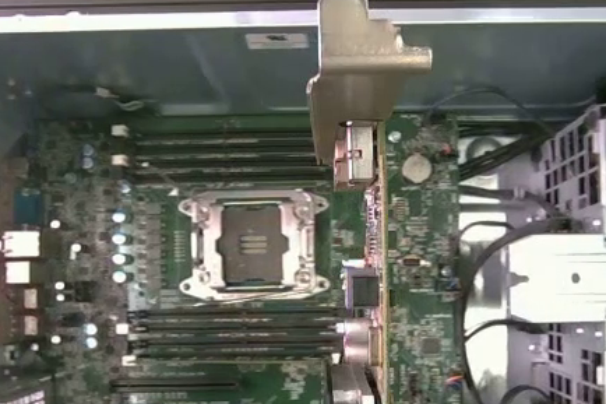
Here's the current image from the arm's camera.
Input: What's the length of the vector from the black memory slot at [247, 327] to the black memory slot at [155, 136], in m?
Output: Approximately 0.148 metres
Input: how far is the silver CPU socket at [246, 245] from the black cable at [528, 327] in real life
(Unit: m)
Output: Approximately 0.207 metres
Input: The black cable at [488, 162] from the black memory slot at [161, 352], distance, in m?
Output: Approximately 0.267 metres
